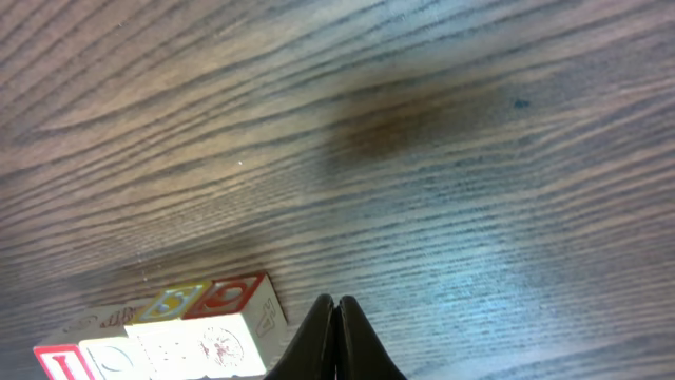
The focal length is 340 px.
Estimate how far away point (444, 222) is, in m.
0.134
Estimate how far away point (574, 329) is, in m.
0.138
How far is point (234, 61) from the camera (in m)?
0.130
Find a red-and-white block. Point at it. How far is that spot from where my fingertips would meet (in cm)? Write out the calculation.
Where the fingertips would meet: pixel (333, 314), depth: about 9.5 cm
Red-and-white block: pixel (207, 330), depth: about 13.8 cm
Ahead = object depth - fingertip depth = 13.8 - 9.5 = 4.3 cm
Right of the fingertips: about -5.1 cm
Down from the fingertips: about 2.3 cm
Distance = sqrt(ahead^2 + right^2 + down^2) = sqrt(4.3^2 + (-5.1)^2 + 2.3^2) = 7.1 cm
